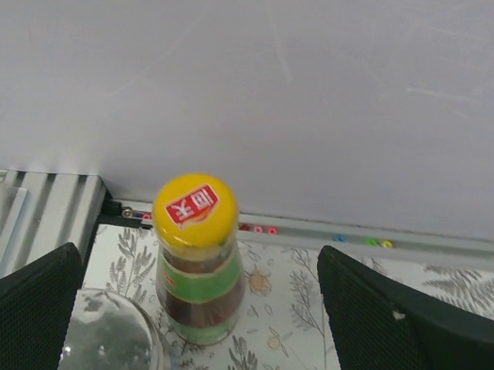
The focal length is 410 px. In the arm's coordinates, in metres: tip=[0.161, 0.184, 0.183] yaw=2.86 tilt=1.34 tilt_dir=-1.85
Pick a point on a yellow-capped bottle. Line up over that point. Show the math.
Yellow-capped bottle: pixel (199, 282)
Where the gripper would land: (200, 256)
Offset right in the picture ≈ -0.002 m
Offset up in the picture ≈ -0.001 m
Picture right, in the arm's axes = (cos(yaw), sin(yaw)) = (cos(2.86), sin(2.86)) = (-0.961, 0.278)
Picture up, in the arm's axes = (-sin(yaw), cos(yaw)) = (-0.278, -0.961)
Move = offset right × picture right + offset up × picture up = -0.002 × (-0.961, 0.278) + (-0.001) × (-0.278, -0.961) = (0.002, 0.000) m
Goal = tip + move = (0.161, 0.184) + (0.002, 0.000) = (0.163, 0.184) m
Length of the move = √(0.002² + 0.000²) = 0.002 m
Already lined up (within 0.02 m)? 0.002 < 0.02, so yes
